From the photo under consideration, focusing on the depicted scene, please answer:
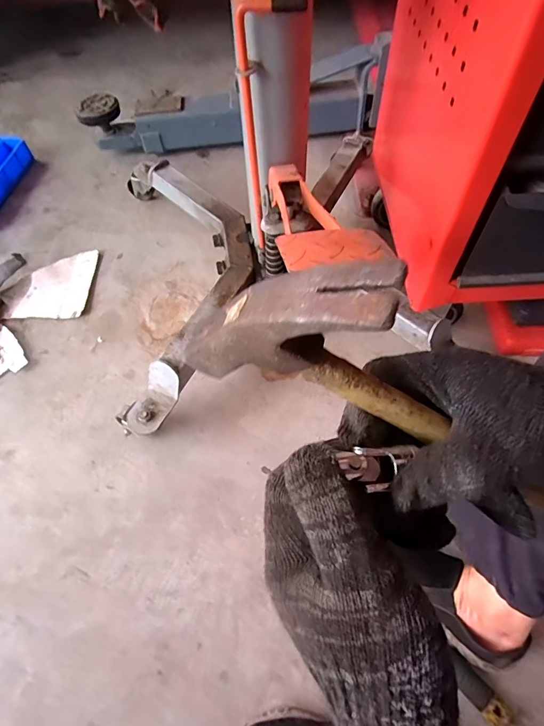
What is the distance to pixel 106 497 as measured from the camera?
71.6 centimetres

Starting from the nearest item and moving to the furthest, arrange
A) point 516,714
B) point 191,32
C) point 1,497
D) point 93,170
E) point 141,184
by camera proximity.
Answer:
1. point 516,714
2. point 1,497
3. point 141,184
4. point 93,170
5. point 191,32

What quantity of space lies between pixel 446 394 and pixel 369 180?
101.0cm

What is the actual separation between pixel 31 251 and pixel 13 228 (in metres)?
0.132

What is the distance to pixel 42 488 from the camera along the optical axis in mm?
727

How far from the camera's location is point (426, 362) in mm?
224

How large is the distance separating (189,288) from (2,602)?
2.210 ft

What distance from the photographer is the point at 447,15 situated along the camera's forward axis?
1.610 ft

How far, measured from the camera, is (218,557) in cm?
66.8

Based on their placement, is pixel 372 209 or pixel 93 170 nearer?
pixel 372 209

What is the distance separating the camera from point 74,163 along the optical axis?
122.4 centimetres

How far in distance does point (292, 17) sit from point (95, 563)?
81.2 centimetres

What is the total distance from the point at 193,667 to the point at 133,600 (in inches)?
5.20

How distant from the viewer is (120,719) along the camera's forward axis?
56.3 cm

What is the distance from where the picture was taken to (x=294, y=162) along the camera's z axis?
25.62 inches

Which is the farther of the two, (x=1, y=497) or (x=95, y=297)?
(x=95, y=297)

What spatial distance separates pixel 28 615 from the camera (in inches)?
24.74

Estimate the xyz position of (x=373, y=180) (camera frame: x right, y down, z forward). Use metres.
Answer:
(0.265, -0.477, 1.068)

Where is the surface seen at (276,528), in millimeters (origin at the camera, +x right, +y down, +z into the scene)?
(2, 82, 203)

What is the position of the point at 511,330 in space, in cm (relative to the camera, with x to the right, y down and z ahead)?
(46.8, -6.4, 80.0)

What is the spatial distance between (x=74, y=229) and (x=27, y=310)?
0.272 meters

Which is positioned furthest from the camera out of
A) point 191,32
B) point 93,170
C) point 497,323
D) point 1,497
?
point 191,32

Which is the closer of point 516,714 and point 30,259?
point 516,714
